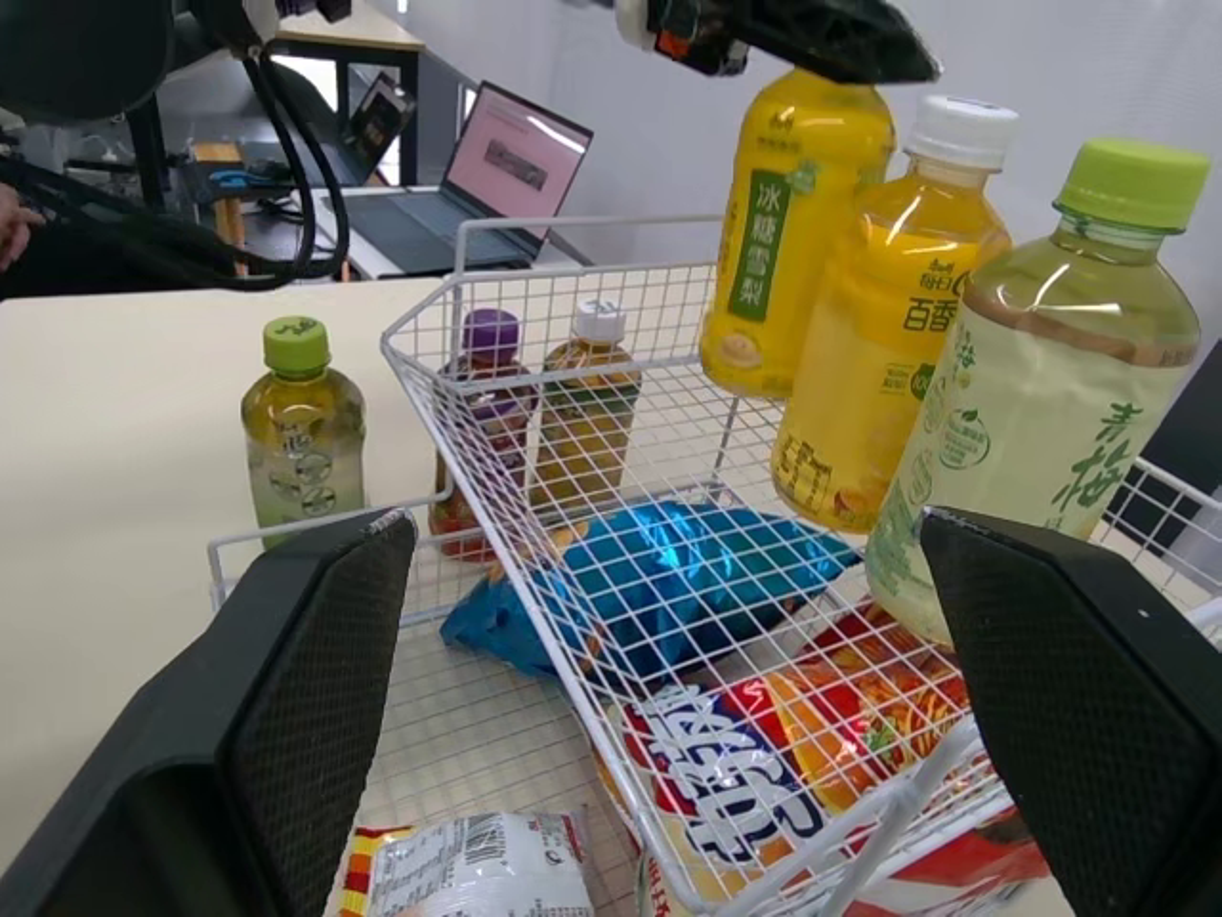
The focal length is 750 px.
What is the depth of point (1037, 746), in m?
0.076
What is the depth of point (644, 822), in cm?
15.6
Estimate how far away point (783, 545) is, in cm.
38.3
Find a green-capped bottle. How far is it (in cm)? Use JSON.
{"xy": [302, 411], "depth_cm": 38.7}
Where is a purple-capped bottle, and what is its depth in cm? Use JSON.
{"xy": [503, 411], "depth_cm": 40.7}
